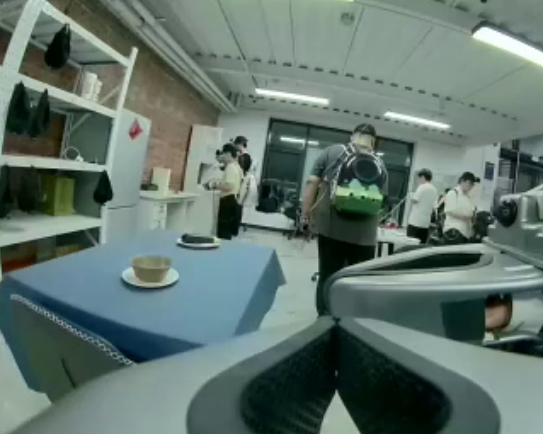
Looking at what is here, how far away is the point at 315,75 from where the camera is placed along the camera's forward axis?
3.38 m

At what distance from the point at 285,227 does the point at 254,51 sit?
3.22m

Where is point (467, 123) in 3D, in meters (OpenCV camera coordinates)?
(3.467, -1.690, 3.583)

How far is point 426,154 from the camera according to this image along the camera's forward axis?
417.5 centimetres

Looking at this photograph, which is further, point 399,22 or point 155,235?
point 399,22

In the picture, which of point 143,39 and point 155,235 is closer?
point 155,235

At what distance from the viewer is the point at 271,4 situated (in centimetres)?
208.0

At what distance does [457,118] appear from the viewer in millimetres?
3506

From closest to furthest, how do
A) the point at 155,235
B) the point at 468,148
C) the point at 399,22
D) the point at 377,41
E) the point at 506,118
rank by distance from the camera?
the point at 155,235 → the point at 399,22 → the point at 377,41 → the point at 506,118 → the point at 468,148

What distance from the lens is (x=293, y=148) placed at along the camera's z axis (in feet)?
15.96

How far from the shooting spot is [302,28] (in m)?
2.40

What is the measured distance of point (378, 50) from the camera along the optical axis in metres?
2.46

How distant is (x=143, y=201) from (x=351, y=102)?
3.60 meters

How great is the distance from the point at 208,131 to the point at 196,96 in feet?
2.27

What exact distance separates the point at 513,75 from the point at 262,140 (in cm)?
420.1

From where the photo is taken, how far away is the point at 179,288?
2.233 feet

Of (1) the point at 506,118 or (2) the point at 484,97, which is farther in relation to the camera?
(1) the point at 506,118

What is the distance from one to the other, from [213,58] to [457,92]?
3686 millimetres

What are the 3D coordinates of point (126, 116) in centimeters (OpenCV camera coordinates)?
(-122.5, -79.4, 199.6)

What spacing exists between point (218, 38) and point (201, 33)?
0.22 meters

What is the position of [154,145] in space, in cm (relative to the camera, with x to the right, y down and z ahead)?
(-160.3, -92.6, 338.1)

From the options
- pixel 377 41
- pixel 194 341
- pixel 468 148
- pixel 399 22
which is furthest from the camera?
pixel 468 148

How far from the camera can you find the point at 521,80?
1929 millimetres
